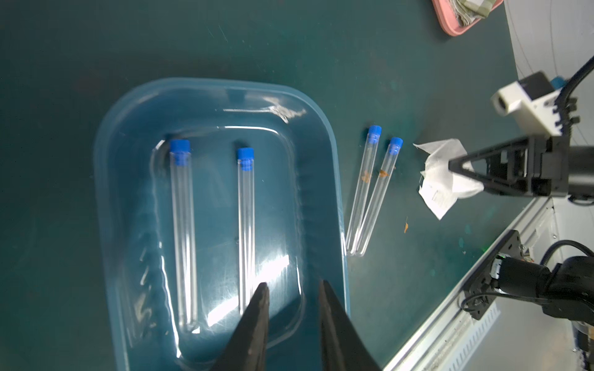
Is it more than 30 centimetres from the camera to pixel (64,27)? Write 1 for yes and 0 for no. 0
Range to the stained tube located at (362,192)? That's 27.2 centimetres.
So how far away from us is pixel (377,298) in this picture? 28.5 centimetres or so.
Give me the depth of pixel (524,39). Roughly 44.9 centimetres.
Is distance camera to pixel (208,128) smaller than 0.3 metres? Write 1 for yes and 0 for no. 1
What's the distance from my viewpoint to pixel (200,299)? Estimated at 19.2 centimetres.
